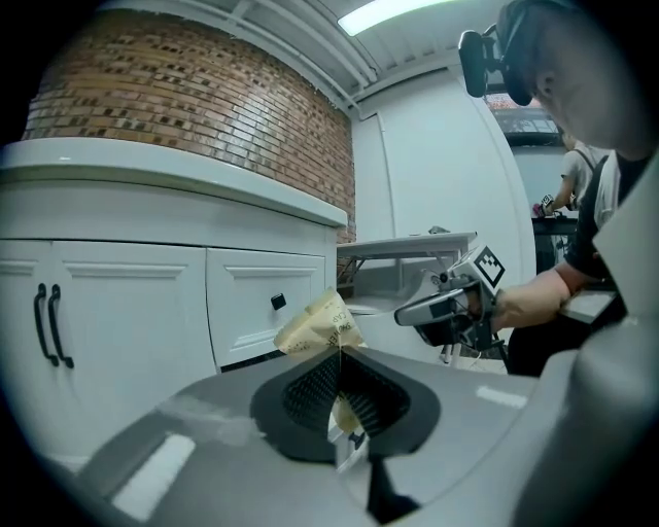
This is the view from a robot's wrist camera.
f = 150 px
Which has the lower depth value, pixel [232, 219] or pixel [393, 181]?
A: pixel [232, 219] B: pixel [393, 181]
A
Estimate depth: pixel [198, 352].
A: 10 cm B: 20 cm C: 39 cm D: 5 cm
B
So which is further, pixel [340, 192] or pixel [282, 302]?
A: pixel [282, 302] B: pixel [340, 192]
B
Seen from the camera, which is farther off, pixel [323, 180] or pixel [245, 305]?
A: pixel [245, 305] B: pixel [323, 180]
B
Calculate the distance from pixel [340, 192] to pixel [245, 305].
A: 75 cm B: 31 cm C: 48 cm D: 118 cm
D
How far are pixel [282, 302] and pixel [323, 180] from each other?
A: 50 cm B: 103 cm
B
How far is it from pixel [198, 352] over to pixel [232, 219]?
A: 25 cm B: 17 cm C: 37 cm
A
